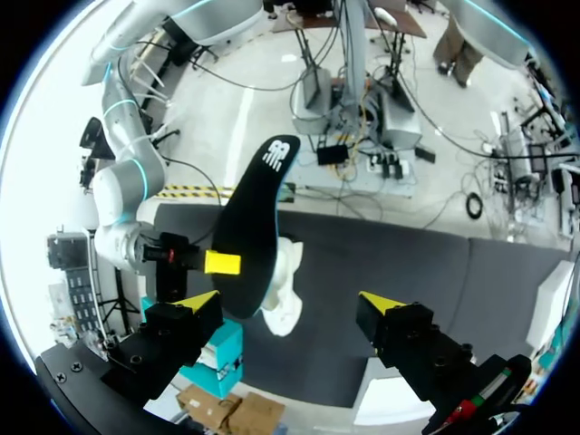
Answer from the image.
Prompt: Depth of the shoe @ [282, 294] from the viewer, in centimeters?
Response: About 43.1 cm.

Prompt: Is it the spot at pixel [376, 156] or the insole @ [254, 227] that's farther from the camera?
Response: The spot at pixel [376, 156].

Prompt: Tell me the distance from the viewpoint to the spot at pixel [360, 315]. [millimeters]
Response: About 99 mm.

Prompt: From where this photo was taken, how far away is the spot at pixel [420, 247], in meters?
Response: About 0.430 m.

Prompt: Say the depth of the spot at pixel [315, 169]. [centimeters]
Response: About 118.1 cm.

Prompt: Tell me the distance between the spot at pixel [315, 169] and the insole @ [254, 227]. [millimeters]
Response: About 1043 mm.

